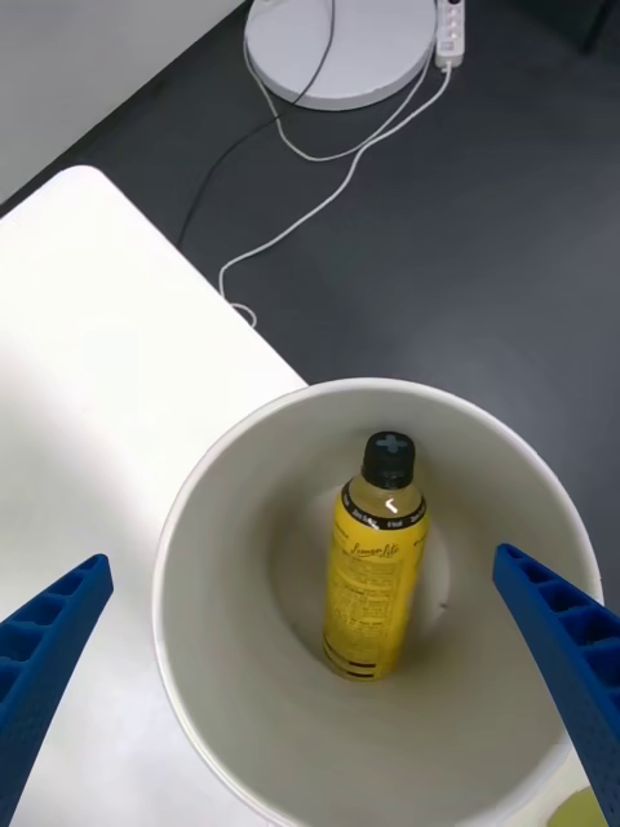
Ignore everything else; how wide is the bottle seen at (377, 574) in centimetres? Roughly is fine.
Answer: 6cm.
